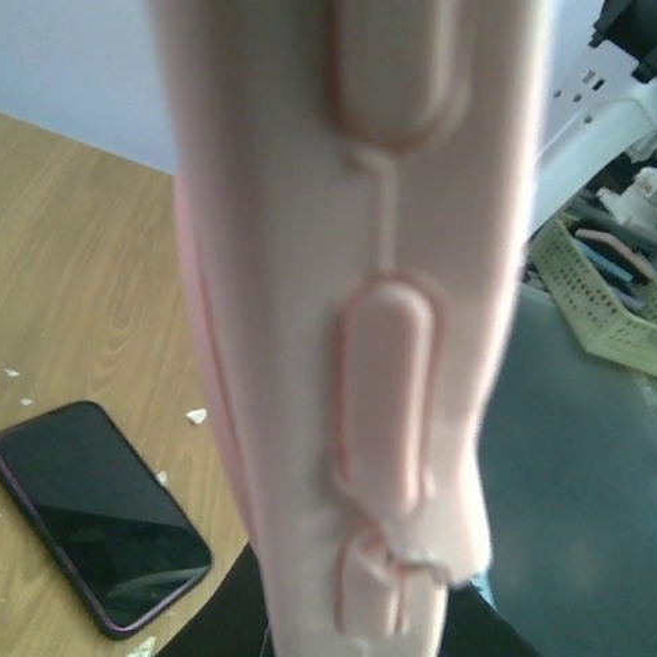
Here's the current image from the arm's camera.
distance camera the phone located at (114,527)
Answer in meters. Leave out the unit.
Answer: 0.329
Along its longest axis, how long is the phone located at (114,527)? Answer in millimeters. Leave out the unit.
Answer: 149
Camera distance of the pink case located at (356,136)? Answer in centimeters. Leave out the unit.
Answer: 4.2
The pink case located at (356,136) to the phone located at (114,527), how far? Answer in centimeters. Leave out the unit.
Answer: 34.9
